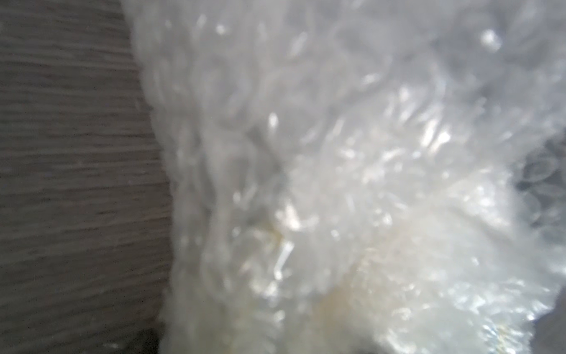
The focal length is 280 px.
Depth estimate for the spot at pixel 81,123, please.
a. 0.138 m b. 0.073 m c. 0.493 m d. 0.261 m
b

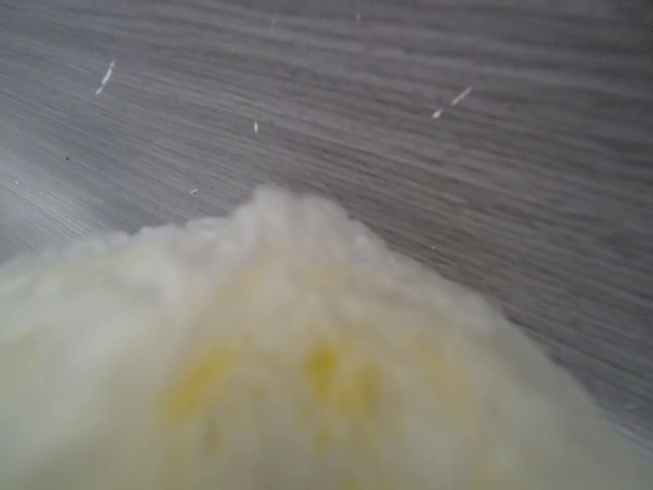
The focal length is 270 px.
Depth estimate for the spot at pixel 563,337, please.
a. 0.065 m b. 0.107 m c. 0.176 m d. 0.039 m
a

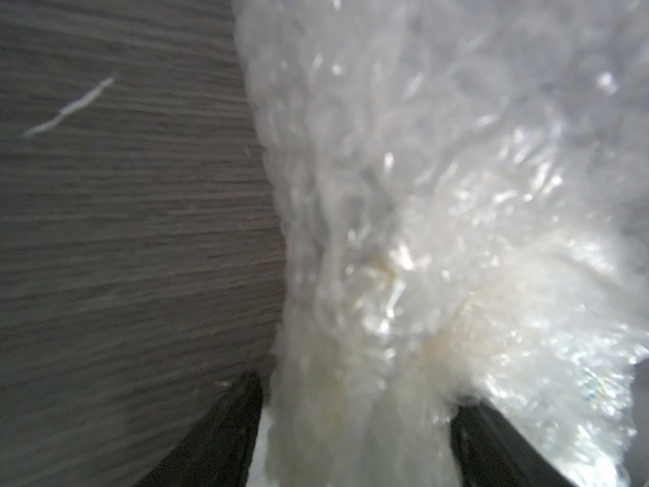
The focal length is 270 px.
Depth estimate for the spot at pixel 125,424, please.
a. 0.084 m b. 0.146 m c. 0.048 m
a

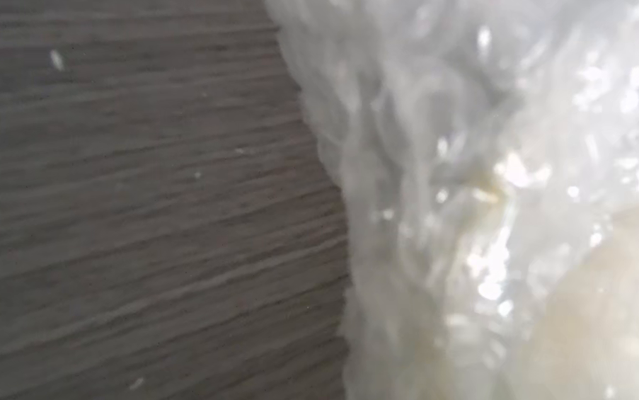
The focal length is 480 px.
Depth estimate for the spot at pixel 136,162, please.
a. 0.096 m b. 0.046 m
a

